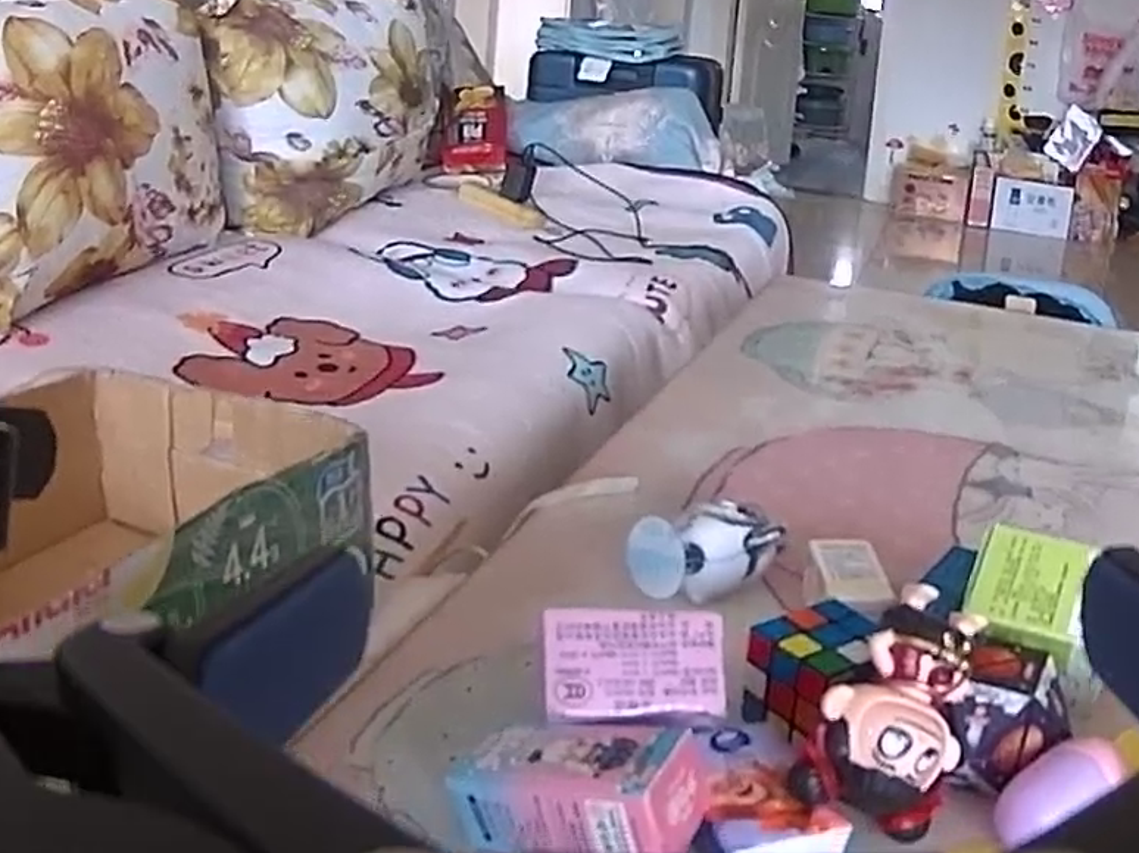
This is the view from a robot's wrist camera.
Q1. If this photo were printed as a transparency, would the green box at 1032,580 appear on the left or right when viewed face-up?
A1. right

Q2. Once the image is turned upside down by a half-turn rotation, is the pink card at 634,664 on the right or left of the cartoon figurine?
A2. right

Q3. Which way should the camera pan to push the empty cardboard box at 149,491 further from the centre of the view, right or left?
A3. right

